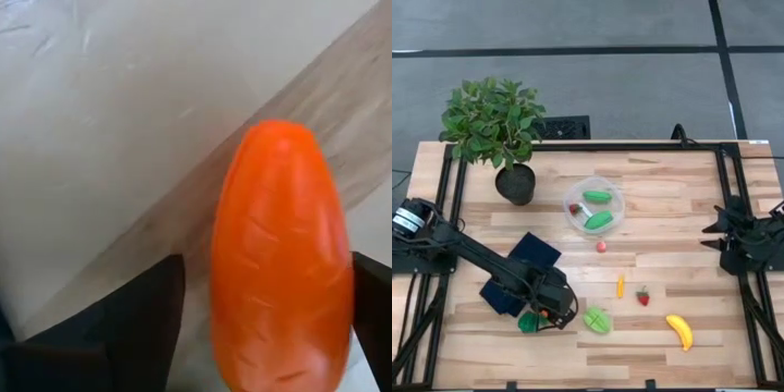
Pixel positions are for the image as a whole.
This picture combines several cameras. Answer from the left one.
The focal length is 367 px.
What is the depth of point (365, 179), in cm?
11.8
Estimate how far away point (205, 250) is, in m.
0.110
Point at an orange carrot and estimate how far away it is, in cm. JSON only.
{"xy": [279, 259], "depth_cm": 8.0}
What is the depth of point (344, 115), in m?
0.108
